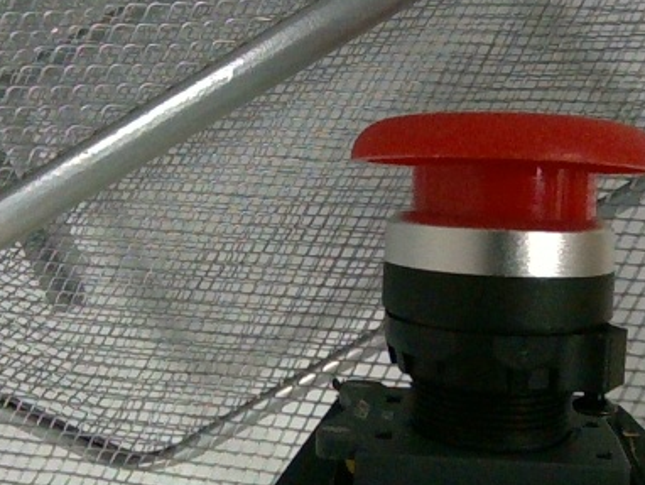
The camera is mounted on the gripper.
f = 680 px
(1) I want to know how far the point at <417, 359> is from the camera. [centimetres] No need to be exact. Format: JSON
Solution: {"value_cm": 8}
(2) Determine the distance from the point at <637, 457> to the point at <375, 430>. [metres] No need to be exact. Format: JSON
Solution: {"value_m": 0.03}
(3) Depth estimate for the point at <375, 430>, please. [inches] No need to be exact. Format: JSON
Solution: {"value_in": 3}
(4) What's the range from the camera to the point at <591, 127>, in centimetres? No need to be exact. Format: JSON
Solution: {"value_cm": 7}
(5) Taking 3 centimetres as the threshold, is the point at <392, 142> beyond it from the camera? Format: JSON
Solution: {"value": true}
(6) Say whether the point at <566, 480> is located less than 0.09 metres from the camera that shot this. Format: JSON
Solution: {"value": true}
